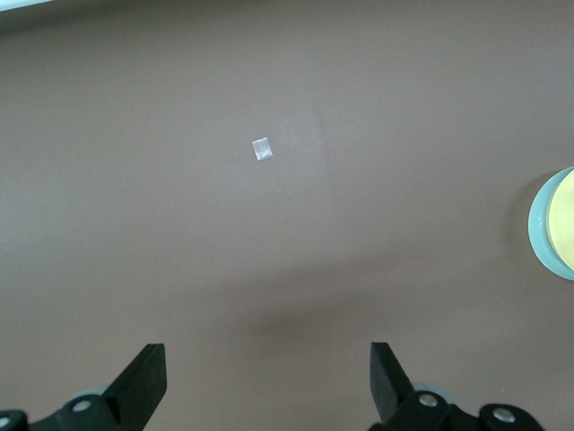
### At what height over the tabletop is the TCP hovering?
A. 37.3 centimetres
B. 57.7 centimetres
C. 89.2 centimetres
A. 37.3 centimetres

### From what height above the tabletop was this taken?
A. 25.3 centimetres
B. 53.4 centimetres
B. 53.4 centimetres

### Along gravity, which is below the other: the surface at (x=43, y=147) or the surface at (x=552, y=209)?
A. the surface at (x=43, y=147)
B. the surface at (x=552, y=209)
A. the surface at (x=43, y=147)

